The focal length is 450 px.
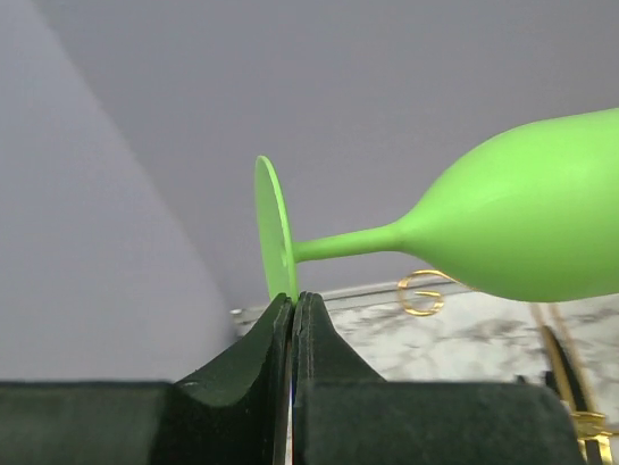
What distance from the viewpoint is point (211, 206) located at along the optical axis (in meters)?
0.655

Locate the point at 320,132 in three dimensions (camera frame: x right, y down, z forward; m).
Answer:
(0.015, -0.127, 0.571)

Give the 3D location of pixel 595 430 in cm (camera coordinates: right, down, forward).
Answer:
(18.7, 12.9, 28.0)

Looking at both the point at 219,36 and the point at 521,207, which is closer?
the point at 521,207

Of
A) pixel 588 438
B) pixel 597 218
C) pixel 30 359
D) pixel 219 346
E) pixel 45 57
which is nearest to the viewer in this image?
pixel 597 218

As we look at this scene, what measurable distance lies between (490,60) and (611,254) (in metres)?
0.424

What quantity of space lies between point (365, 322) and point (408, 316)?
7.0 cm

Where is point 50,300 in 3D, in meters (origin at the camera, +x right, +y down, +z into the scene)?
(-0.232, 0.061, 0.398)

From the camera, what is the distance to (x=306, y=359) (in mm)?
89

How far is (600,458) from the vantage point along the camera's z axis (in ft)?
0.889

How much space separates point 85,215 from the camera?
0.469m

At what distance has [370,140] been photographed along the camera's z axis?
580 millimetres

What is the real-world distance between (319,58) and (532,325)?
486 millimetres

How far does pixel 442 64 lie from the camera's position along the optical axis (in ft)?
1.673

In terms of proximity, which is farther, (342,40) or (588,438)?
(342,40)

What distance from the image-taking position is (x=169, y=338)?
58.4 cm

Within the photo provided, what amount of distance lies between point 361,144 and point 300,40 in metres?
0.156

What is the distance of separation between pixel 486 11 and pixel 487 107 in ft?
0.373

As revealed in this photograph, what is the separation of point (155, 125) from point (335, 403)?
579mm

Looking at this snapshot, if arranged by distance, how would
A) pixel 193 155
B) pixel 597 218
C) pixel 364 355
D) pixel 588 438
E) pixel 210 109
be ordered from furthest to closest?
1. pixel 364 355
2. pixel 193 155
3. pixel 210 109
4. pixel 588 438
5. pixel 597 218

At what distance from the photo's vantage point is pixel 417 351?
2.179 feet

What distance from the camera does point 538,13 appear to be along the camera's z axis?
47.2 centimetres

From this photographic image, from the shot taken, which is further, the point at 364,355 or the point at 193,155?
the point at 364,355
